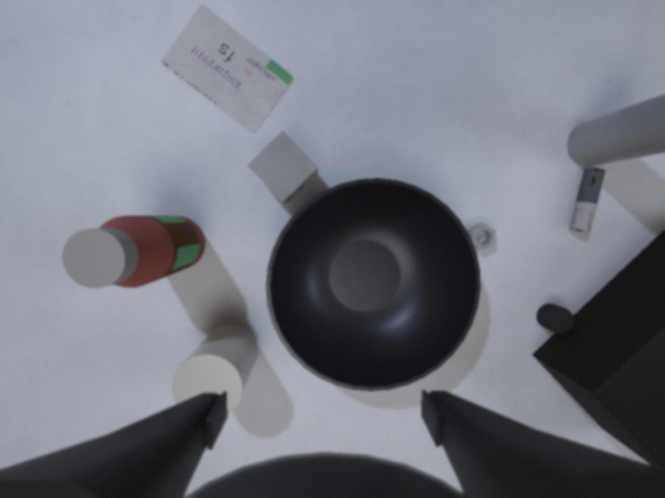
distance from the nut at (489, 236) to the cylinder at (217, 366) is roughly 22.6 cm
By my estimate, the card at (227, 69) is 26.3 cm from the camera.
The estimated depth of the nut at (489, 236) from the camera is 28.0 cm.
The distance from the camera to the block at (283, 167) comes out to 23.8 cm.
